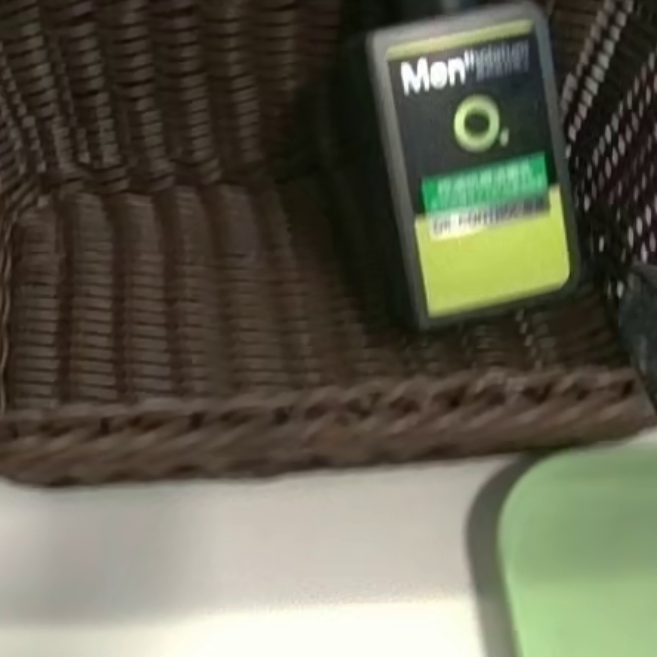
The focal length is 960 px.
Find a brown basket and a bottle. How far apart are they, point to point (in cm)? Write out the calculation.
Brown basket: at (91, 153), depth: about 40.0 cm
Bottle: at (465, 160), depth: about 31.5 cm
Offset across the image: about 13.4 cm
Depth offset = 40.0 - 31.5 = 8.5 cm
Distance = sqrt(offset across the image^2 + depth offset^2) = sqrt(13.4^2 + 8.5^2) = 15.9 cm
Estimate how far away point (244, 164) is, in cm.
40.2
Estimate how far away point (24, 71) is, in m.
0.372
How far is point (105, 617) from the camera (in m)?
0.315
